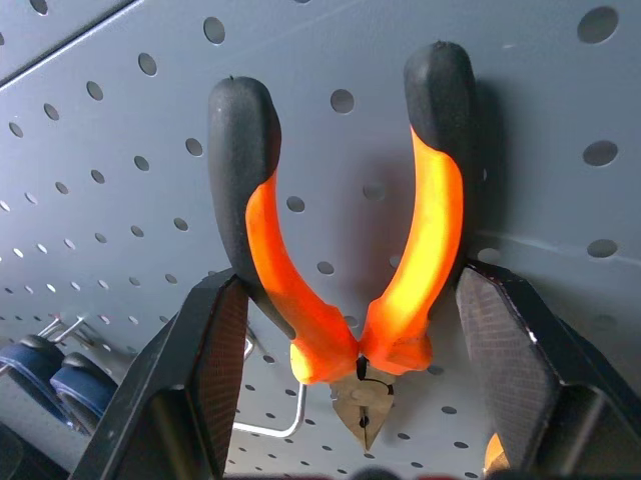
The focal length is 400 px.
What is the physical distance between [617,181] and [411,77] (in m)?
0.057

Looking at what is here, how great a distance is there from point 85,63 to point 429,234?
0.115 meters

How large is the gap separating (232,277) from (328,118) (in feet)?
0.166

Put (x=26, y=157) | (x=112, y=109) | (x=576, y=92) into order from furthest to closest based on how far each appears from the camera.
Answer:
(x=26, y=157), (x=112, y=109), (x=576, y=92)

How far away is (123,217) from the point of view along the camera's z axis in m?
0.157

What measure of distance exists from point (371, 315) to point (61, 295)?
192 millimetres

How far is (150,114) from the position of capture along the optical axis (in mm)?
124

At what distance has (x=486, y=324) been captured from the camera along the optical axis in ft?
0.269

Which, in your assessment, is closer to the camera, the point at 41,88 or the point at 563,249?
the point at 563,249

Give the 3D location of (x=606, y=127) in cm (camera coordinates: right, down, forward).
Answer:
(6.3, -2.5, 8.5)

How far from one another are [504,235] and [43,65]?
15.1 cm

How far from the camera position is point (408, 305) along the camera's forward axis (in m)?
0.090

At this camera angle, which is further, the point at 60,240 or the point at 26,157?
the point at 60,240

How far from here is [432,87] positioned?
0.233 ft

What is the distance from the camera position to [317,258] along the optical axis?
135mm

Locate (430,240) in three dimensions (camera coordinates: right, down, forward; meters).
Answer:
(0.024, 0.000, 0.082)

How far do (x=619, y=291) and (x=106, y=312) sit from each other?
220 millimetres

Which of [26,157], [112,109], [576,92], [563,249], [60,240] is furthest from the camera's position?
[60,240]

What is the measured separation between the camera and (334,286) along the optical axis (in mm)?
140

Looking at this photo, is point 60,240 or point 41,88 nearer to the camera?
point 41,88

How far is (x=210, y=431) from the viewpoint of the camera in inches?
2.71

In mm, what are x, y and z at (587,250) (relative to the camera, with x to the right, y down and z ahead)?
(70, 3, 101)

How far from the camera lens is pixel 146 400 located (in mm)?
60
